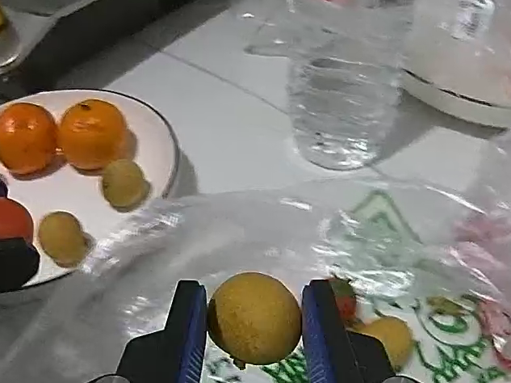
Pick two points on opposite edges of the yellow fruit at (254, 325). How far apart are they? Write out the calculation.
True size ≈ 2.4 cm
Edge pixels: (252, 271), (257, 366)
Size in pixels = sqrt((257 - 252)^2 + (366 - 271)^2) = 95 px
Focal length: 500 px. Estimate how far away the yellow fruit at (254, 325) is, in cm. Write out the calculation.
Distance from the camera = focal length * true size / size in pixels = 500 * 2.4 / 95 = 12.6 cm
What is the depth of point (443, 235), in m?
0.221
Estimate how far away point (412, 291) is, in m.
0.218
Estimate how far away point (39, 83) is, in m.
0.381
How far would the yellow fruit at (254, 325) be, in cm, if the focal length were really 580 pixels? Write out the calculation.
Distance from the camera = focal length * true size / size in pixels = 580 * 2.4 / 95 = 14.7 cm
